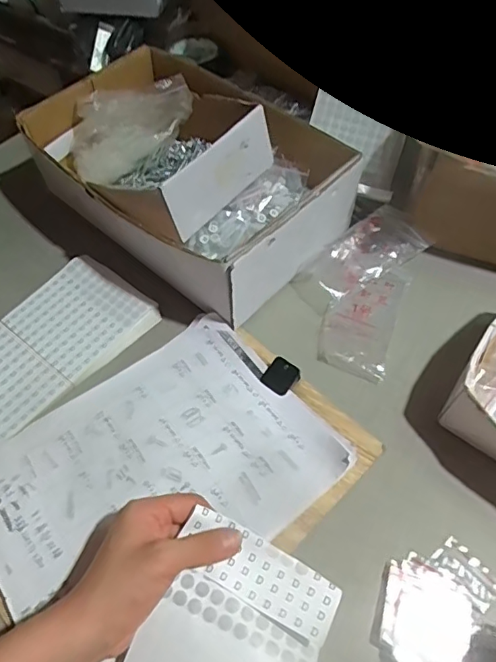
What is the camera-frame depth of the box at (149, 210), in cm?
58.4
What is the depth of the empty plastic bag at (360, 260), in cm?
57.2
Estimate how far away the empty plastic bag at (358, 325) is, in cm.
53.6
